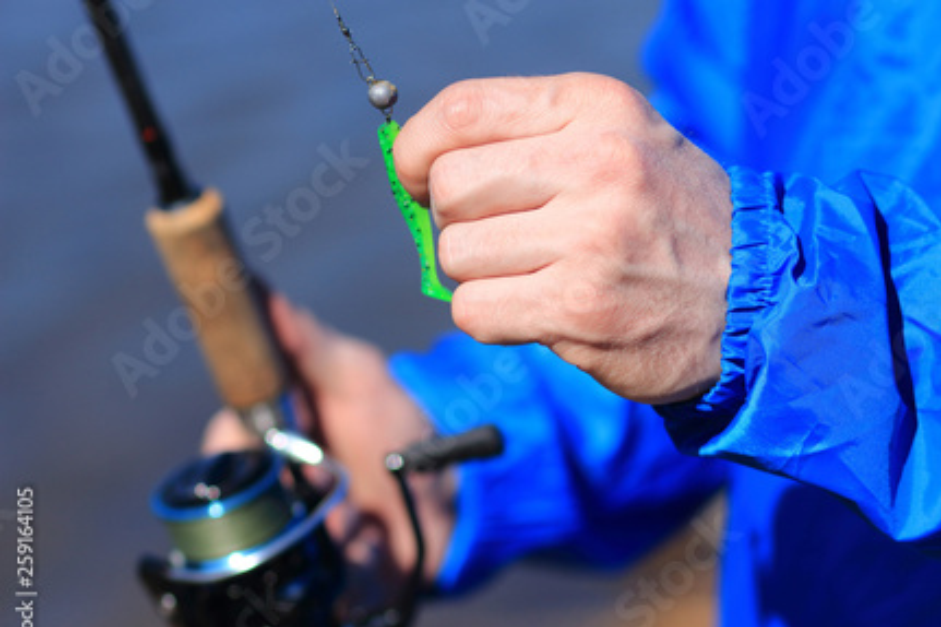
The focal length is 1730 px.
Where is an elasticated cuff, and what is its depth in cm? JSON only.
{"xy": [741, 304], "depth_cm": 48.5}
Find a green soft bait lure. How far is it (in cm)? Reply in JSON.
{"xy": [413, 217], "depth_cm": 52.2}
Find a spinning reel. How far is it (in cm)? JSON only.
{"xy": [284, 571], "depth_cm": 66.5}
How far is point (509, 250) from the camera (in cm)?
48.4
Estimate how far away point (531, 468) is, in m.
0.763
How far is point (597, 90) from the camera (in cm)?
48.6
